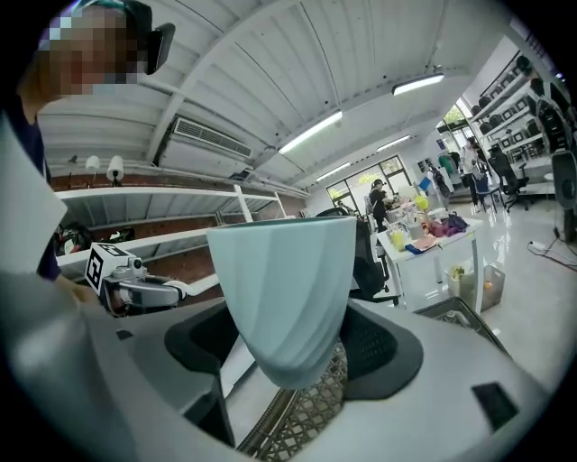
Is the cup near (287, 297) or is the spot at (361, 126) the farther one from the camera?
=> the spot at (361, 126)
